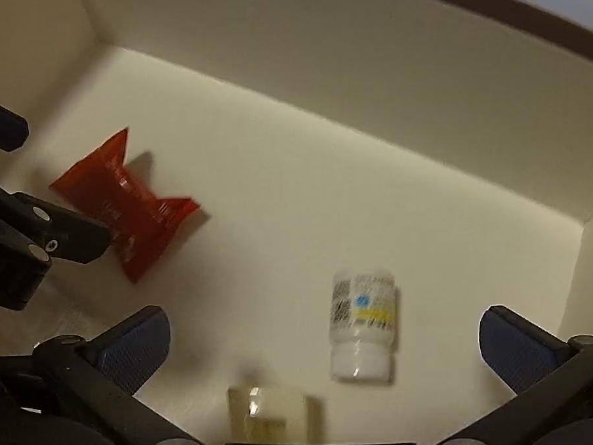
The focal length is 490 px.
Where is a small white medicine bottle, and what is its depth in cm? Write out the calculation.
Location: (365, 326)
Edge pixels: (362, 383), (365, 273)
Apparent size = sqrt((365 - 362)**2 + (383 - 273)**2) = 110 px
Actual size ~ 4.7 cm
Depth = focal length * actual size / apparent size = 490 * 4.7 / 110 = 20.9 cm
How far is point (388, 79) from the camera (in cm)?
22.4
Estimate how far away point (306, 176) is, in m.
0.261
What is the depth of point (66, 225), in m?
0.163
